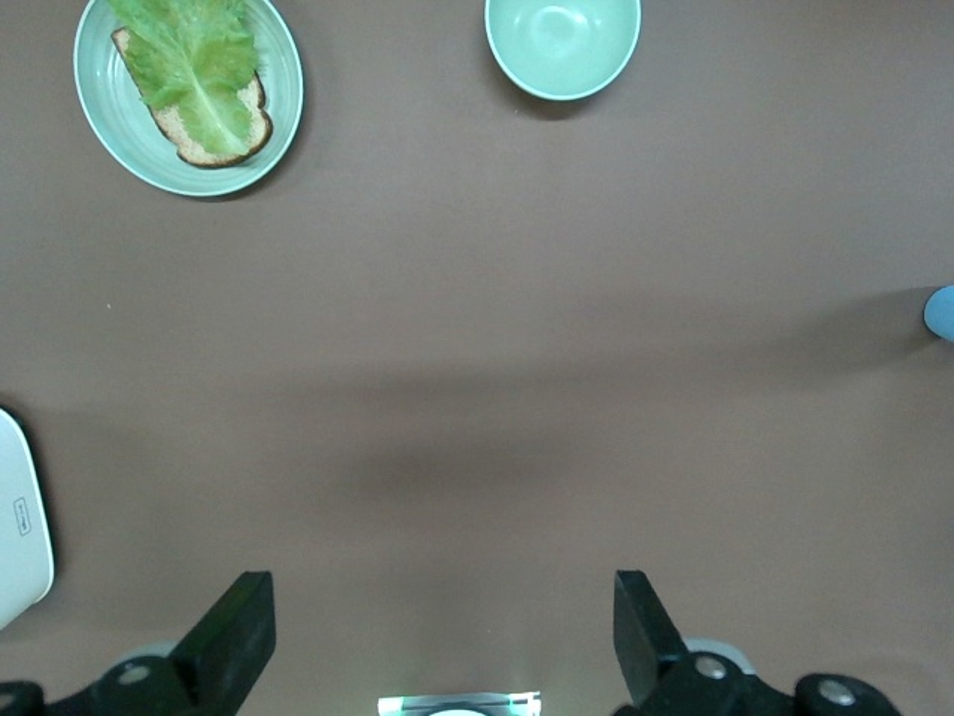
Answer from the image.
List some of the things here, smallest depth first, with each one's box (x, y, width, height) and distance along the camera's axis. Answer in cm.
- green lettuce leaf: [109, 0, 150, 154]; 49.7 cm
- bread slice: [112, 27, 161, 142]; 52.0 cm
- mint green plate: [73, 0, 231, 197]; 52.4 cm
- mint green plate: [484, 0, 157, 100]; 53.3 cm
- white plastic device: [0, 409, 54, 220]; 57.4 cm

